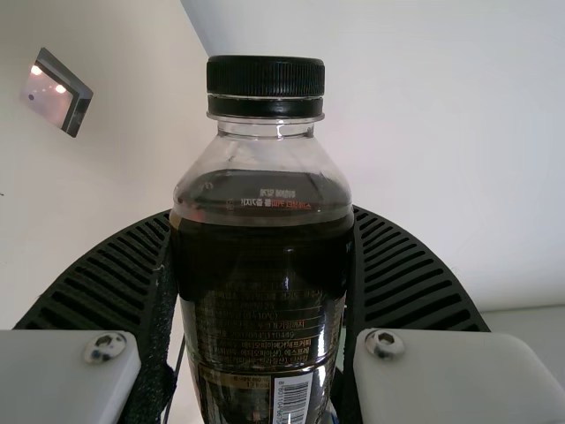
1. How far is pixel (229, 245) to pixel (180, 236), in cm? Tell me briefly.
The 3D distance between pixel (229, 245) and pixel (180, 236) comes to 1.7 centimetres.
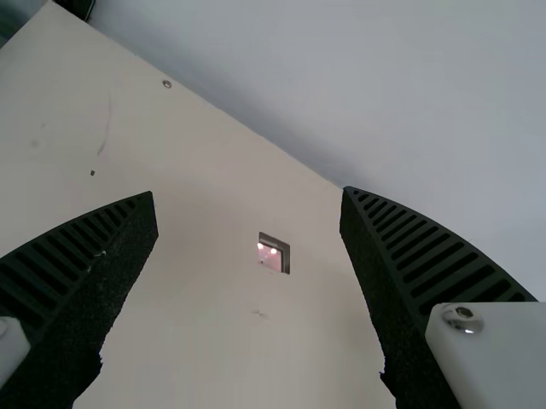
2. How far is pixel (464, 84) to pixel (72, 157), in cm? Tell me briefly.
The 3D distance between pixel (464, 84) and pixel (72, 157) comes to 58.5 centimetres.
